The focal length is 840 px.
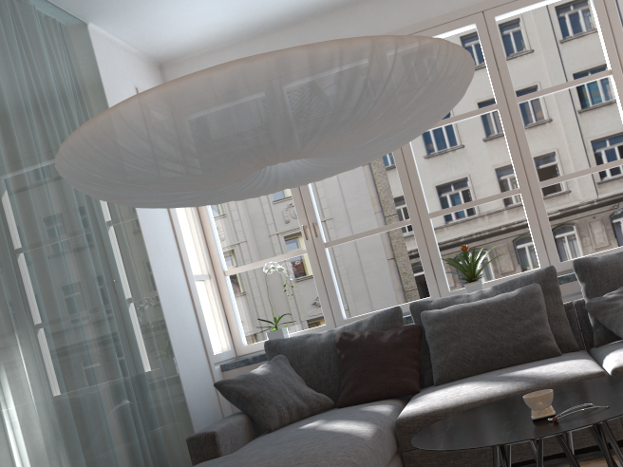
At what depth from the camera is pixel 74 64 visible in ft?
14.5

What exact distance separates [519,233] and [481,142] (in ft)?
22.7

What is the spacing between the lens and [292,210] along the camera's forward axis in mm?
64212

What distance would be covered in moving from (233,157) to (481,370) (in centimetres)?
217

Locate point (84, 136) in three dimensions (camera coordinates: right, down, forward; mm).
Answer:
(-654, -277, 2497)

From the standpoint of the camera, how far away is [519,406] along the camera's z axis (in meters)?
2.71

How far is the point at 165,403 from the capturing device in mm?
4252

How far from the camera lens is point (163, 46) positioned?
5321 mm

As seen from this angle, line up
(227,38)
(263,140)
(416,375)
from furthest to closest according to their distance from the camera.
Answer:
(227,38) > (416,375) > (263,140)

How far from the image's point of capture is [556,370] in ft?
12.0

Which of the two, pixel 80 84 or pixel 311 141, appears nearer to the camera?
pixel 311 141

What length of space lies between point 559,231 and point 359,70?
5702 centimetres

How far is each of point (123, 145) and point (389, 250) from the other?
5923cm

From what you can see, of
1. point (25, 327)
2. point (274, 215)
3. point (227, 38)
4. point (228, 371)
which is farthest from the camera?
point (274, 215)

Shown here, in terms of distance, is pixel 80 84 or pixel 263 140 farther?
pixel 80 84

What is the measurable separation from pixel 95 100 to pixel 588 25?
5626 cm

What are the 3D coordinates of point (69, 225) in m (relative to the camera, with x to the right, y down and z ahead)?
(-1.08, -0.03, 3.86)

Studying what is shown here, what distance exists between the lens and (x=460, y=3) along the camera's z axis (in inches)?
205

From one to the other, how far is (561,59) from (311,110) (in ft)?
190

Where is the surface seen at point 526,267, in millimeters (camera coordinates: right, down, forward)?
(15008, 2333, 57917)

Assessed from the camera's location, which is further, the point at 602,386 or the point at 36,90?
the point at 36,90

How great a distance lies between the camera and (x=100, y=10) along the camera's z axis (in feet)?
15.1

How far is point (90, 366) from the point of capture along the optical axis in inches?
144
